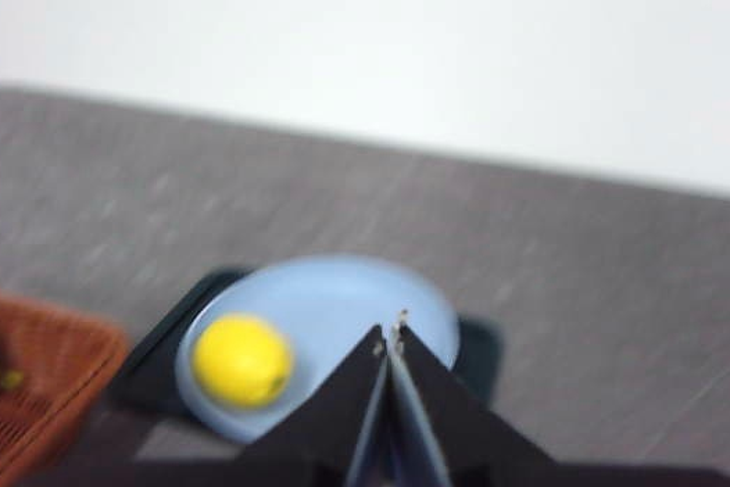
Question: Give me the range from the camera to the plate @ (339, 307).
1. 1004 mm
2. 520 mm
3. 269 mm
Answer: 2

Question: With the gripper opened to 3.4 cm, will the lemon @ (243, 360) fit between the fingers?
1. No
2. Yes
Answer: 1

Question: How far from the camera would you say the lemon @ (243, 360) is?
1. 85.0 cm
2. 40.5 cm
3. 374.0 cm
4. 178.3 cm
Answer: 2

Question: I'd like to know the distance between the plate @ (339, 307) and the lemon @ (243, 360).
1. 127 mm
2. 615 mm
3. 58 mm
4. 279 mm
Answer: 1

